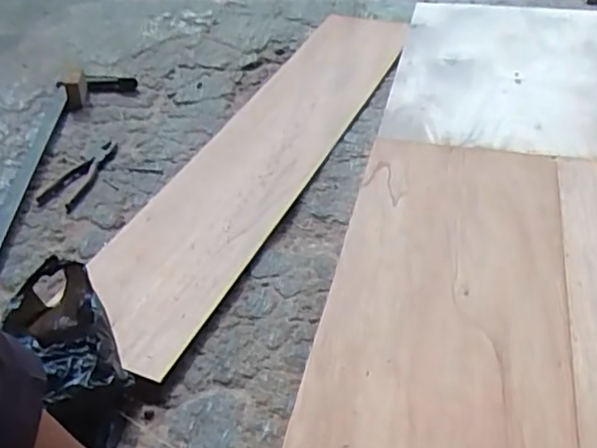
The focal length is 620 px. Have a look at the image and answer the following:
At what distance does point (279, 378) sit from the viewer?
75.4 centimetres

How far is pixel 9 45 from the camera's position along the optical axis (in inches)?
58.91

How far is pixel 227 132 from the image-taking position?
1.18m

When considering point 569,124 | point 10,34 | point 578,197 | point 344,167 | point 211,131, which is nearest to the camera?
point 578,197

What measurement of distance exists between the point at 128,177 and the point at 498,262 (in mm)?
646

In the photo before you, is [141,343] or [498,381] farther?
[141,343]

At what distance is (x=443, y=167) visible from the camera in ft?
2.88

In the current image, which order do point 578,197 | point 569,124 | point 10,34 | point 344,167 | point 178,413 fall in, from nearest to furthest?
point 178,413
point 578,197
point 569,124
point 344,167
point 10,34

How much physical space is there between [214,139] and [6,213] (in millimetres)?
380

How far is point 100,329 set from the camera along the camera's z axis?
28.98 inches

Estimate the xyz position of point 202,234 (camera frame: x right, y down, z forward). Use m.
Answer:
(-0.145, 0.016, 0.944)

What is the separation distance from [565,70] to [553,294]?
20.99 inches

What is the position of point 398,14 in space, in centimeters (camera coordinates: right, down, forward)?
(24.2, -50.8, 152.6)

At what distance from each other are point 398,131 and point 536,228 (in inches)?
11.96

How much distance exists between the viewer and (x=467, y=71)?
109.6 cm

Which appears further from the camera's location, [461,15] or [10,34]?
[10,34]

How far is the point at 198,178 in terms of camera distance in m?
1.06

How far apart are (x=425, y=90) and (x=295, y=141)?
0.808 ft

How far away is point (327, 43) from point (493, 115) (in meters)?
0.52

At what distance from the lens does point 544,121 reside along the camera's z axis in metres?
0.96

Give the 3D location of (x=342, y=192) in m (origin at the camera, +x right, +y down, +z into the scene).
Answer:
(0.072, -0.052, 1.026)

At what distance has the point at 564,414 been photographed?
1.912 feet

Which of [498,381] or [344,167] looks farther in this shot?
[344,167]
